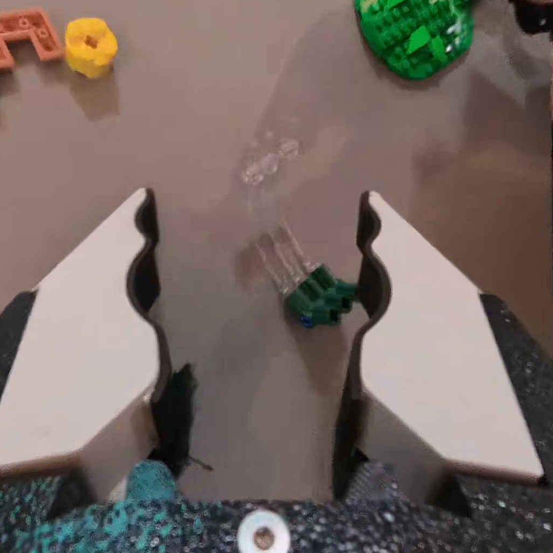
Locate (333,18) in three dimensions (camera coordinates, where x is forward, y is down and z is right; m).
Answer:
(0.200, -0.126, 0.026)

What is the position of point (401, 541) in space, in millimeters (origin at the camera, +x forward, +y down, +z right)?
(53, 29, 14)

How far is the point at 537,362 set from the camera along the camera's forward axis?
0.08 meters

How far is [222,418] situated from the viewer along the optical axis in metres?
0.16

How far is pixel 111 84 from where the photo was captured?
0.475 ft

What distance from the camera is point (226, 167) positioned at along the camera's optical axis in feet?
0.55

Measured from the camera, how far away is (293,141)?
184 millimetres

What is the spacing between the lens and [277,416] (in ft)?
0.56

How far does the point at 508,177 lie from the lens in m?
0.26

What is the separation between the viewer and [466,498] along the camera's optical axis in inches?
2.45

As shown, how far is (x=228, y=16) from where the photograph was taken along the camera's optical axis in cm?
17.0
